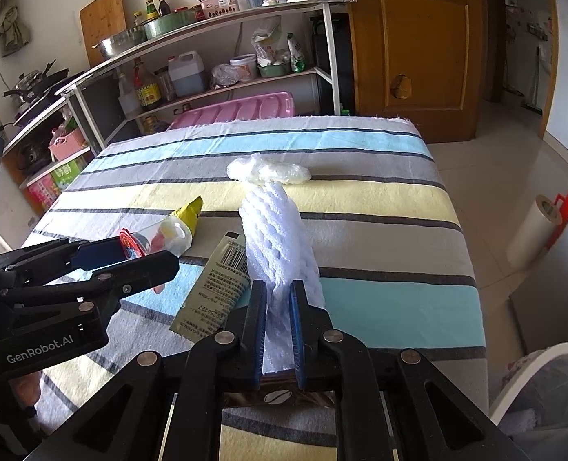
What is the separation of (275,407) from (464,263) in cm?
15.6

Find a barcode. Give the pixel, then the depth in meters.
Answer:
[233, 258], 0.163 meters

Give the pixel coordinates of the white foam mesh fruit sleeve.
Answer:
(281, 238)

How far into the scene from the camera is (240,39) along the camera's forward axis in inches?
38.04

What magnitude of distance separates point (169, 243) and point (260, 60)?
3.636 ft

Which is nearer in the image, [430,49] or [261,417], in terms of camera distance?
[261,417]

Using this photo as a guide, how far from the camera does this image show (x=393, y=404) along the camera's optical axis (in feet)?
0.193

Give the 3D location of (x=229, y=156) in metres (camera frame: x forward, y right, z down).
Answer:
(0.287, -0.065, -0.088)

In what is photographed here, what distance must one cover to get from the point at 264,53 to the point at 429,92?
790mm

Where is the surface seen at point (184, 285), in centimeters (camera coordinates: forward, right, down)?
(17.2, -7.3, 4.1)

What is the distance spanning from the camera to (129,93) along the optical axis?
0.902m

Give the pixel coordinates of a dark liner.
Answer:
(554, 393)

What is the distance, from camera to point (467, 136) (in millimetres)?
1105

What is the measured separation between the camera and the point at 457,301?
130mm

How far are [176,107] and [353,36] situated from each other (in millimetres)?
897

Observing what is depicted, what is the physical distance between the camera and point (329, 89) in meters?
1.012

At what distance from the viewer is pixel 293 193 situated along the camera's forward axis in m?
0.220

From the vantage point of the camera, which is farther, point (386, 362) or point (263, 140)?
point (263, 140)

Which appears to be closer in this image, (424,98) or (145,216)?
(145,216)

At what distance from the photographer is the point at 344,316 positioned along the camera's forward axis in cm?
14.0
